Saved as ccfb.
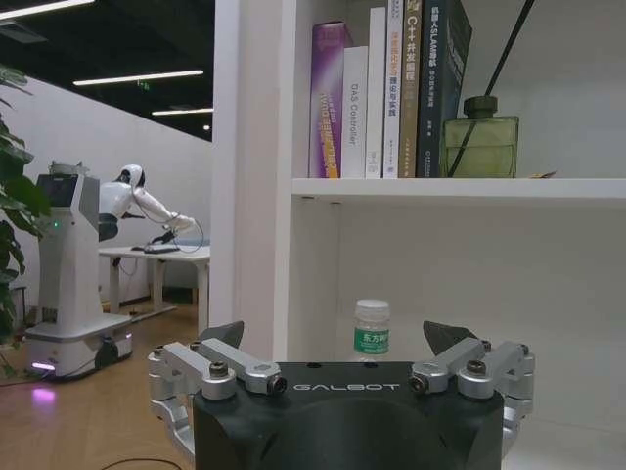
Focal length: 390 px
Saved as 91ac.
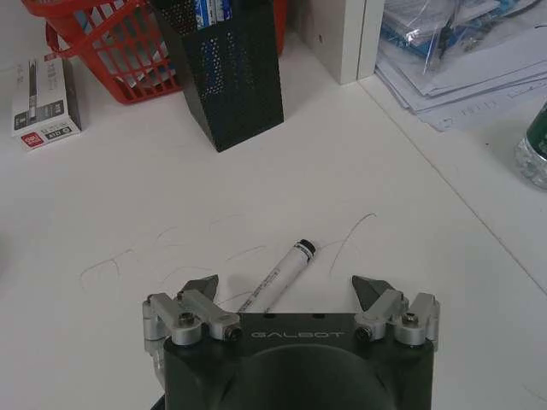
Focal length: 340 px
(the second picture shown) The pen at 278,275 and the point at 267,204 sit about 6.2 cm from each other.
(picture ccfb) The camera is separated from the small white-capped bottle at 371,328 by 43.5 cm.
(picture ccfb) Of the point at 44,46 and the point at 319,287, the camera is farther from the point at 44,46.
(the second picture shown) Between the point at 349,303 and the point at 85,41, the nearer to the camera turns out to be the point at 349,303.
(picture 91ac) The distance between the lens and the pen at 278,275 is 22.4 cm.
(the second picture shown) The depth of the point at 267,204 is 26.3 cm.
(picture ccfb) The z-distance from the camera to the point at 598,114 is 54.1 cm.
